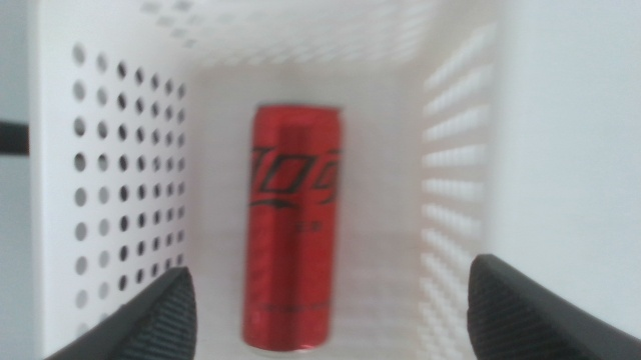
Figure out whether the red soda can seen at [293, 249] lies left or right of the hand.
From what I can see, left.
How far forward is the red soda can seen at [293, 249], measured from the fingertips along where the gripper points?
9.8 centimeters from the fingertips.
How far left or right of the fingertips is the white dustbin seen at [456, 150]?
Probably 6.4 centimeters to the right.
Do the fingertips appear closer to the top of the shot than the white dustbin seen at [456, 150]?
No.
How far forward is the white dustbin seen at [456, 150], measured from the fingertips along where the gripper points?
About 11.6 centimeters.
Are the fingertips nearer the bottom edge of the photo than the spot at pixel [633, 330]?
No.
